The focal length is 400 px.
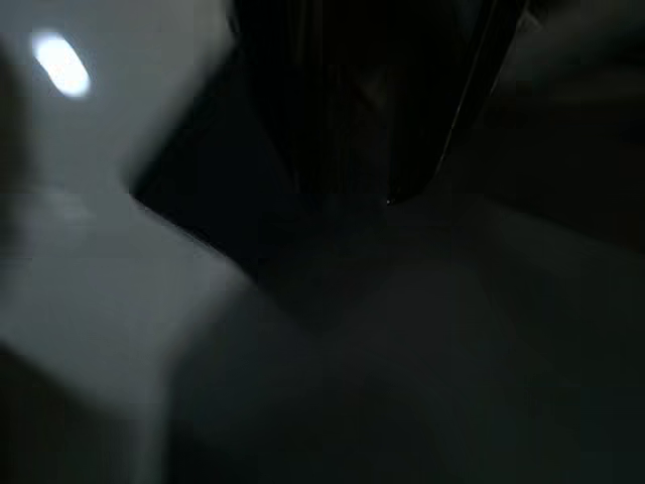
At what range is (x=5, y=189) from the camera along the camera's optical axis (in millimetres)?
767

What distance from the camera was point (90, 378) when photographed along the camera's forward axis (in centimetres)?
86.2

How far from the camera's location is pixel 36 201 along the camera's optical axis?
0.780 m

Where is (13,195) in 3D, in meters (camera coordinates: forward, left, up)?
(0.771, 0.604, 0.105)

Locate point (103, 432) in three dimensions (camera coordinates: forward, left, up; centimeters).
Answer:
(86.7, 48.2, -40.2)

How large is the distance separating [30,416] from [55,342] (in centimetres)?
17.0

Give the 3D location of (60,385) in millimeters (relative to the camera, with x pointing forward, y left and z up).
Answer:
(850, 563, -294)

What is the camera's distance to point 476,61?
6.8 cm

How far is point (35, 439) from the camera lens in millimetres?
828

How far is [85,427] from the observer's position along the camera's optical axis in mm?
862

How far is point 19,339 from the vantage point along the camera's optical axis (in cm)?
81.6

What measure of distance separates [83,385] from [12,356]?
5.82 inches

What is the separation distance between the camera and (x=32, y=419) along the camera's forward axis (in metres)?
0.838

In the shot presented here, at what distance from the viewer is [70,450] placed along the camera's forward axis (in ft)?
2.761

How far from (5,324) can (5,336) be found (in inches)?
1.01
